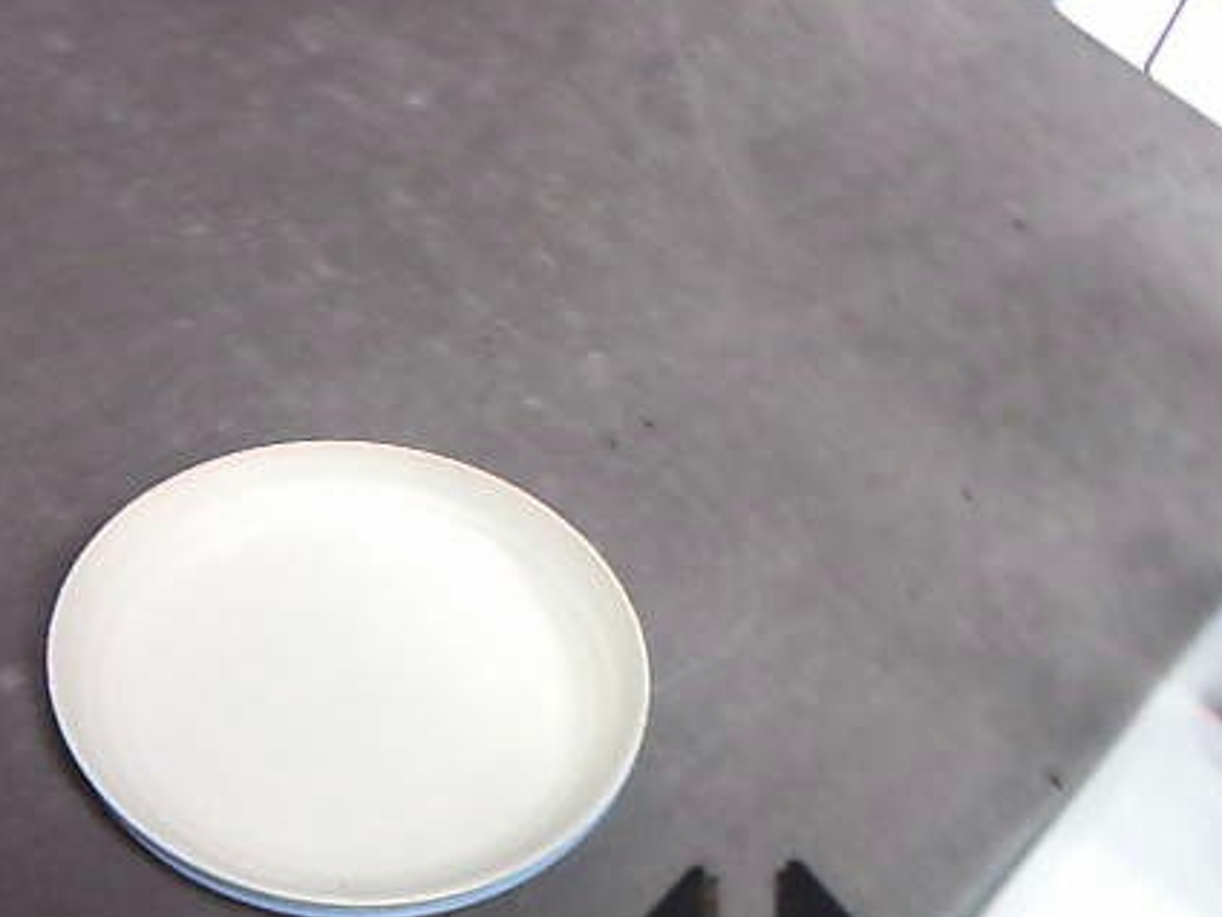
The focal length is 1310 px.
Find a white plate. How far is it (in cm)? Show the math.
Position in the image: (347, 670)
Endpoints: (47, 681), (649, 681)
Size in pixels = 649 - 47 = 602 px
Actual size ≈ 21.1 cm
Depth = focal length × actual size / size in pixels = 1310 × 21.1 / 602 = 45.9 cm
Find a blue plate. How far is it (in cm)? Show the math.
Position in the image: (355, 906)
Endpoints: (47, 681), (649, 681)
Size in pixels = 649 - 47 = 602 px
Actual size ≈ 21.1 cm
Depth = focal length × actual size / size in pixels = 1310 × 21.1 / 602 = 45.9 cm
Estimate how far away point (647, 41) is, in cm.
84.0
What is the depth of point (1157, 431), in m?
0.745
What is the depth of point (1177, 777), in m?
0.583
